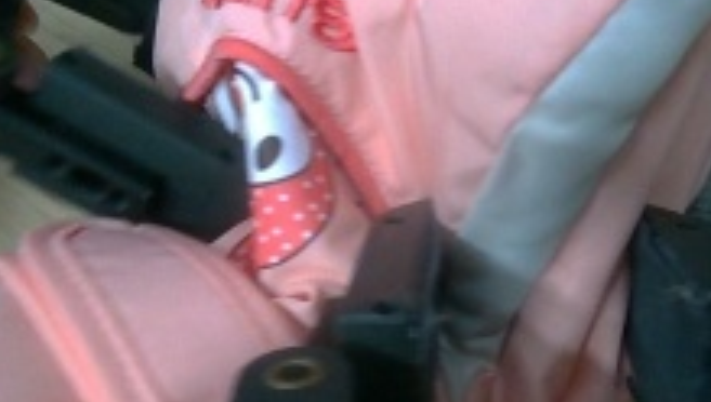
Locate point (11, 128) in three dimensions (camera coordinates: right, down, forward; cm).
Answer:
(-5.1, -1.1, 11.6)

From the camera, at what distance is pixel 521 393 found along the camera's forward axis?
8.6cm

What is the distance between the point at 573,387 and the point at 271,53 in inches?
2.46

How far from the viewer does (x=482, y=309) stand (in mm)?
87

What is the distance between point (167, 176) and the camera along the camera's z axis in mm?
99

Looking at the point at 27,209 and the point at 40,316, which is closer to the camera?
the point at 40,316

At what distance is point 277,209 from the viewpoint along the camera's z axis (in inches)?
3.85

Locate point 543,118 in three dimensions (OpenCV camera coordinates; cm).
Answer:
(2.1, -0.9, 7.7)

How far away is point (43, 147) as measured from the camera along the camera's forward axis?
11.7cm

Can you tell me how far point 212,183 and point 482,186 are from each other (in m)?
0.037

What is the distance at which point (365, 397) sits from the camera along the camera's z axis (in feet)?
0.229

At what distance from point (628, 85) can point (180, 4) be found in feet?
0.262

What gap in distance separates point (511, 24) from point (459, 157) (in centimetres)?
1.7

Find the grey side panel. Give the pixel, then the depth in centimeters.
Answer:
(589,153), 7.9 centimeters

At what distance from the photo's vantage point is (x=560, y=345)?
8.5 centimetres

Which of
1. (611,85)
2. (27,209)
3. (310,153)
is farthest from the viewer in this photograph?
(27,209)

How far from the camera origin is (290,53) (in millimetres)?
104

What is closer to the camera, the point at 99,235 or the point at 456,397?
the point at 456,397
